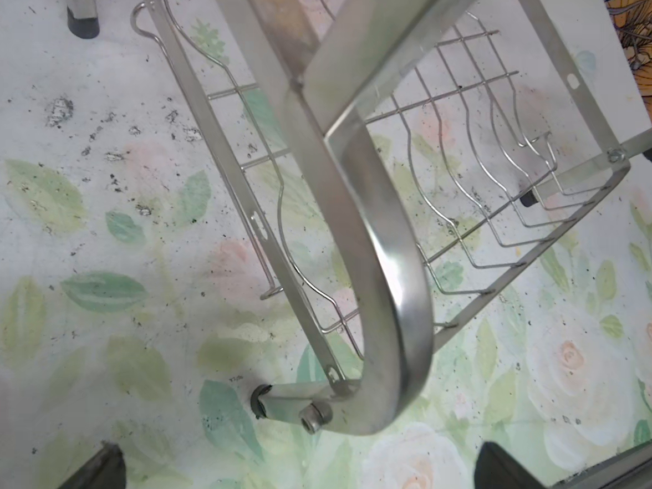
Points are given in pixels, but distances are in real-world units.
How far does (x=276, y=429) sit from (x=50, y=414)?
0.352 ft

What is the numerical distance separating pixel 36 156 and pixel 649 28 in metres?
0.866

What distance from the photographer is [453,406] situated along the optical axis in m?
0.264

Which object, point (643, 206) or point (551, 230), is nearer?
point (551, 230)

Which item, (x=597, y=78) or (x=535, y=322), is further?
(x=597, y=78)

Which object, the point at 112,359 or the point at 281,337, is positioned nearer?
the point at 112,359

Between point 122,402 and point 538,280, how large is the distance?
0.343 meters

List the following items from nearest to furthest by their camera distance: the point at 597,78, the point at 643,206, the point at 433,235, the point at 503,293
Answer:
the point at 433,235 → the point at 503,293 → the point at 643,206 → the point at 597,78

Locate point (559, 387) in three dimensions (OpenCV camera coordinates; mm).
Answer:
(193, 112, 323)

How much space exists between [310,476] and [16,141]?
22.4cm

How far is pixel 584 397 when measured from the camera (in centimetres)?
33.4

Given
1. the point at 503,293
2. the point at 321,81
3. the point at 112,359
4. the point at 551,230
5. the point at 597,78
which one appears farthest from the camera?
the point at 597,78

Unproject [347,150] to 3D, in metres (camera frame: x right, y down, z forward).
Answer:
(0.004, -0.017, 0.075)

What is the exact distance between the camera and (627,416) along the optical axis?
356 millimetres

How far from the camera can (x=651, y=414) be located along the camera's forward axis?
0.374 m

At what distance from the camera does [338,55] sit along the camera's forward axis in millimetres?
68

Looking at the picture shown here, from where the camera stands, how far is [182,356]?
188mm

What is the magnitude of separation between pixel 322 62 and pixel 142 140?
17.8 cm

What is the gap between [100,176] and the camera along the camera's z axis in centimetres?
19.4

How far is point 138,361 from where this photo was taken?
17.8 cm

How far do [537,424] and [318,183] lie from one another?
30.9 cm

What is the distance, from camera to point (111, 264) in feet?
0.606

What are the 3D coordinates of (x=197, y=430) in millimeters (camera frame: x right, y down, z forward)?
(-66, 87, 182)
